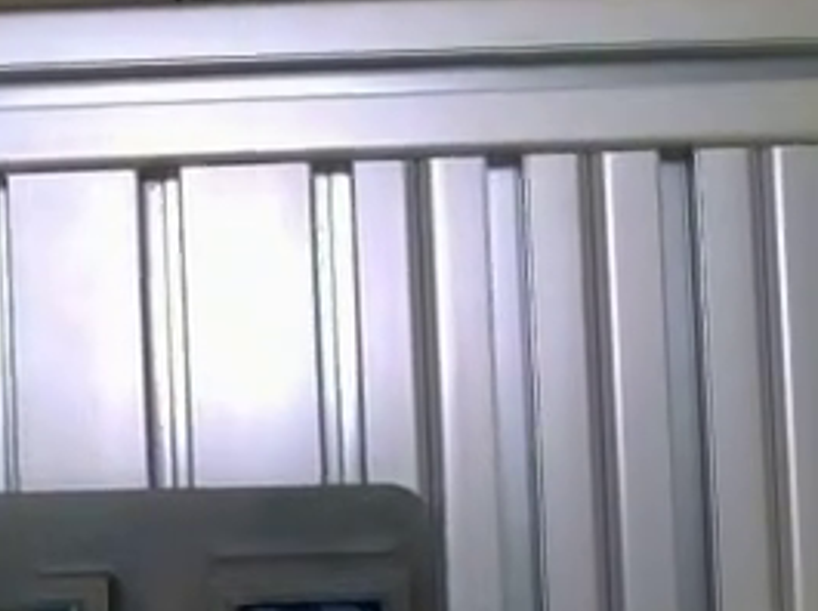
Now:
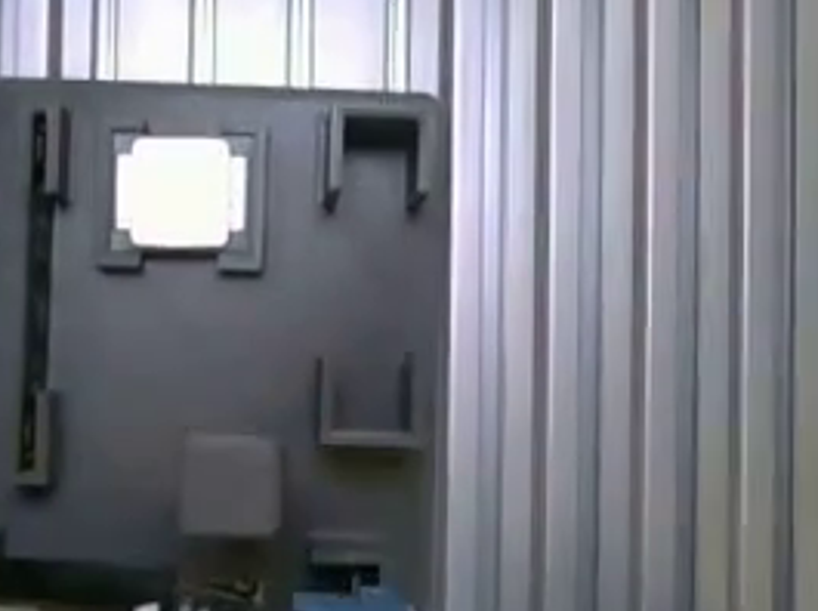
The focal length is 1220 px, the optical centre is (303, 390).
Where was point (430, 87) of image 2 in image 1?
[404, 462]
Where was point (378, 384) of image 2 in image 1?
out of view
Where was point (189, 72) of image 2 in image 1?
out of view
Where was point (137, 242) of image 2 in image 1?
out of view
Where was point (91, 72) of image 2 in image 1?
out of view
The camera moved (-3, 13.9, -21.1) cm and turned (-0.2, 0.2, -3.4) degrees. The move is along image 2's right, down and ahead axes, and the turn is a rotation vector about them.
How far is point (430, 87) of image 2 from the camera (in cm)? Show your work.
Same point in image 1: (404, 462)
Lens distortion: small
Corrected for the turn = (404, 462) rotated by (0.2, -0.2, 3.4) degrees = (395, 463)
Disparity in y = 463 - 87 = 376 px
Pixels from centre = 463 - 390 = 73 px
Depth = (focal length * move down - pixels from centre * move ahead) / disparity = (1220 * 13.9 - 73 * (-21.1)) / 376 = (16958 - (-1540.3)) / 376 = 18498.3 / 376 = 49.2 cm
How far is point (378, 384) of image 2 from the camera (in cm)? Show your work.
Same point in image 1: out of view, so can't triangulate
Depth ≈ 47.8 cm
